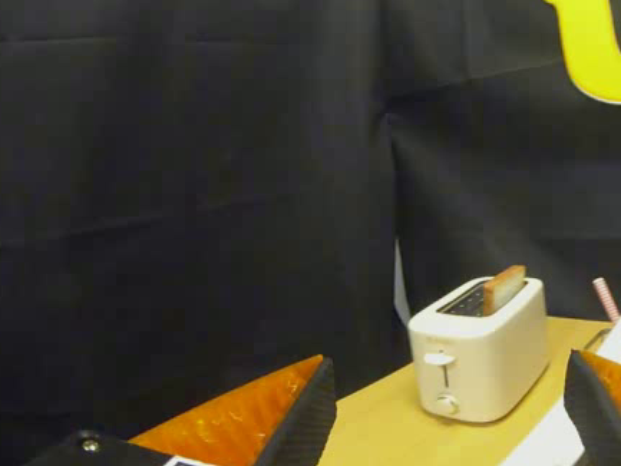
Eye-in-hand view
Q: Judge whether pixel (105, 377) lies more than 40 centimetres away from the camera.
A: yes
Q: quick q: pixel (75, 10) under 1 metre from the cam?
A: yes
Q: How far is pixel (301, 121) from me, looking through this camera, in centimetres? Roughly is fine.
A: 94 centimetres
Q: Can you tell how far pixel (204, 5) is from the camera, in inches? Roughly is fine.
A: 31 inches
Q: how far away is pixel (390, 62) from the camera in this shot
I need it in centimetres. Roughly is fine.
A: 106 centimetres
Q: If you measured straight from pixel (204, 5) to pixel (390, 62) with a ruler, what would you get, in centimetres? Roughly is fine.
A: 49 centimetres
